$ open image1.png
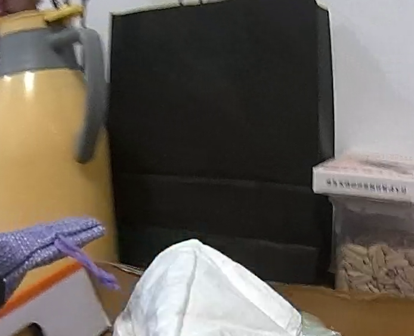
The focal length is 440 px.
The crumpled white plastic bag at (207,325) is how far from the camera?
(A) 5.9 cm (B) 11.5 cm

(B) 11.5 cm

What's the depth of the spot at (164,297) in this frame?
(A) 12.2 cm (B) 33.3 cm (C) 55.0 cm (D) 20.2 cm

(A) 12.2 cm

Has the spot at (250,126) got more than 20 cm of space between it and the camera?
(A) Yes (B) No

(A) Yes

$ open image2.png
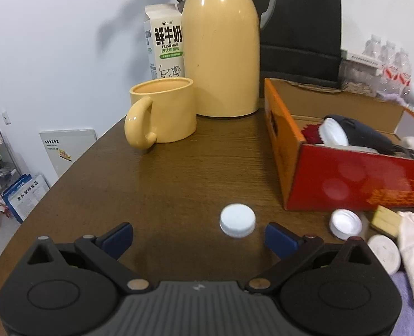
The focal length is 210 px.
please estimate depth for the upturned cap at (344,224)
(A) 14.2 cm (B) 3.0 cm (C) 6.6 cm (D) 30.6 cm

(A) 14.2 cm

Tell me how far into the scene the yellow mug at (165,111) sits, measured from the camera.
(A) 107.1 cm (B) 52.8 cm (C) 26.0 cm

(C) 26.0 cm

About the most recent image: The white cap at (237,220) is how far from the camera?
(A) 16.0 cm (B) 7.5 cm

(A) 16.0 cm

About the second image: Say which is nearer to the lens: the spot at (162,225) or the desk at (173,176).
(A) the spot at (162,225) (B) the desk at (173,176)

(A) the spot at (162,225)

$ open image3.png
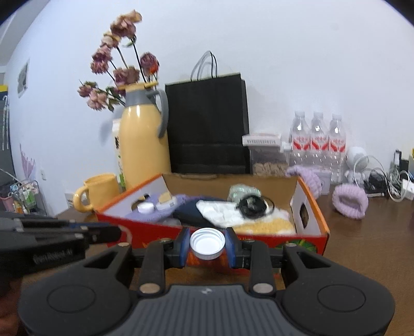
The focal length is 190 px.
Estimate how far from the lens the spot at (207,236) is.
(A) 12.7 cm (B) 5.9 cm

(A) 12.7 cm

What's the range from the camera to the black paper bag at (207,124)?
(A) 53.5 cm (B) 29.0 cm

(A) 53.5 cm

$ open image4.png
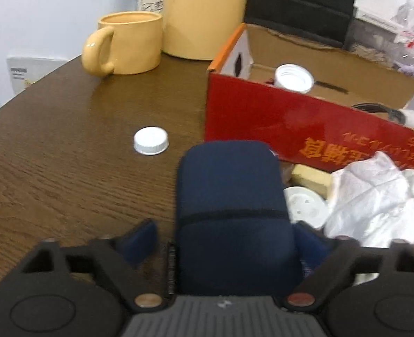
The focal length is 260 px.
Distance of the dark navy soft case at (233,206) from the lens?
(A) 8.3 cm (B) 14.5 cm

(B) 14.5 cm

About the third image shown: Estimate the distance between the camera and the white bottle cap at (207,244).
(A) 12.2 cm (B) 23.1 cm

(A) 12.2 cm

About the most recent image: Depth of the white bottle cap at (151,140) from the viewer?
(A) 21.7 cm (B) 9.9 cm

(A) 21.7 cm

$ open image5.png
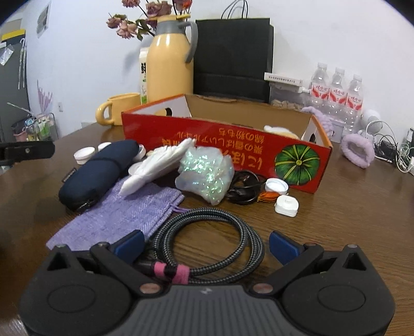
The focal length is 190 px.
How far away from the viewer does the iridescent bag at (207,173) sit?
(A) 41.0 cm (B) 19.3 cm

(B) 19.3 cm

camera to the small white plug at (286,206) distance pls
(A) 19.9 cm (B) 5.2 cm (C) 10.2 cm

(A) 19.9 cm

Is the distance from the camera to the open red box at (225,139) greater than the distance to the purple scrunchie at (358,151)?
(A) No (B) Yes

(A) No

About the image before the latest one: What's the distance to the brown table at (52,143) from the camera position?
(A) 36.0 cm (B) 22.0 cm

(B) 22.0 cm

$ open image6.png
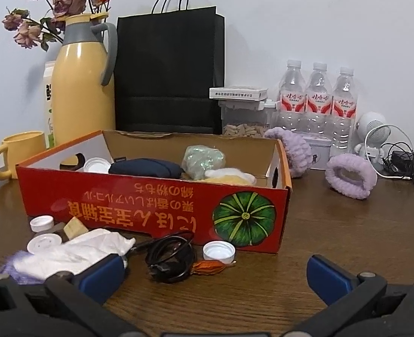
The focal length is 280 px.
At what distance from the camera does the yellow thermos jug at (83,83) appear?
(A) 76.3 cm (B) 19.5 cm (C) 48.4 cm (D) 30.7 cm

(C) 48.4 cm

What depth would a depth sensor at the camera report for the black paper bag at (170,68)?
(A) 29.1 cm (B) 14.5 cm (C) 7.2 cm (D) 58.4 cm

(D) 58.4 cm

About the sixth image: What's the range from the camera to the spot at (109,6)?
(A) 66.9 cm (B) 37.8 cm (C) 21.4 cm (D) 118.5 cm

(A) 66.9 cm

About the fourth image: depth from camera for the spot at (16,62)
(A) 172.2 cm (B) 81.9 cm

(B) 81.9 cm

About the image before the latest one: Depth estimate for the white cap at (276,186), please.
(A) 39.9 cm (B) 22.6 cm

(B) 22.6 cm

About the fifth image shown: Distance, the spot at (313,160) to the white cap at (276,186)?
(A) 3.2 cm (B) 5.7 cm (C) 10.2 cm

(B) 5.7 cm

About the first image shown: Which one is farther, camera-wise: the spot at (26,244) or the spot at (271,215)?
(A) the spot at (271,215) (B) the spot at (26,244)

(A) the spot at (271,215)

